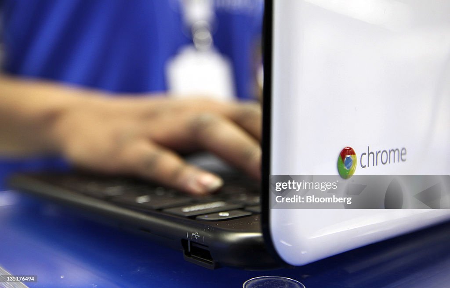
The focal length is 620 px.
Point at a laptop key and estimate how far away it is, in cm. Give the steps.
Location: (202, 208)
Edge pixels: (165, 211), (241, 205)
Apparent span = √((241 - 165)² + (211 - 205)²) = 76 px
Actual span ≈ 2.4 cm
Depth = focal length × actual span / apparent span = 620 × 2.4 / 76 = 19.6 cm
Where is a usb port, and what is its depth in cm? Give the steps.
Location: (198, 254)
Edge pixels: (181, 242), (217, 267)
Apparent span = √((217 - 181)² + (267 - 242)²) = 44 px
Actual span ≈ 1.2 cm
Depth = focal length × actual span / apparent span = 620 × 1.2 / 44 = 16.9 cm
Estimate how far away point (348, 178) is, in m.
0.165
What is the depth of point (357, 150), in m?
0.167
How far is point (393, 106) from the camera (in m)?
0.174
